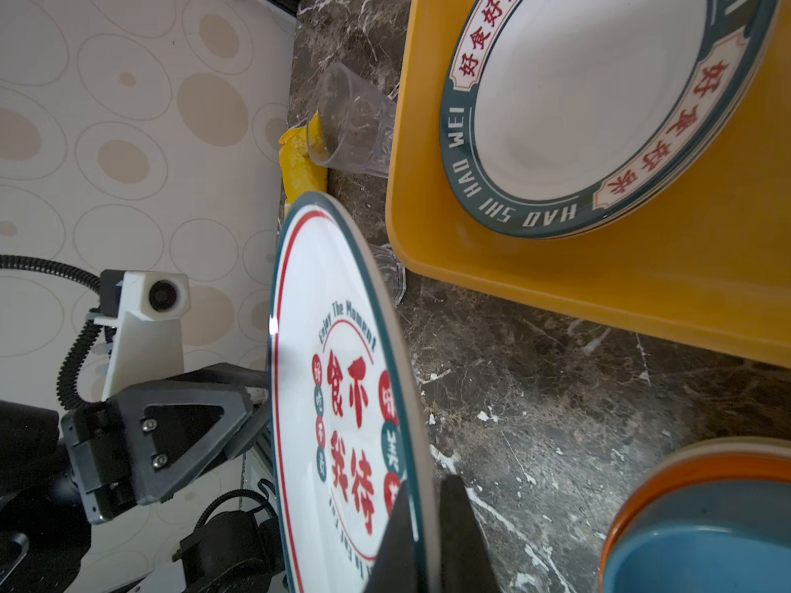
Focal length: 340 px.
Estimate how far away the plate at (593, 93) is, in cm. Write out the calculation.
Actual span ≈ 18.8 cm
Opposite edges: (440, 119), (726, 119)
Apparent span = 726 - 440 = 286 px
Depth = focal length * actual span / apparent span = 340 * 18.8 / 286 = 22.3 cm
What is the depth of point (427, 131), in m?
0.279
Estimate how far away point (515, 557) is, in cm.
26.5
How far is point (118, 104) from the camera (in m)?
0.499
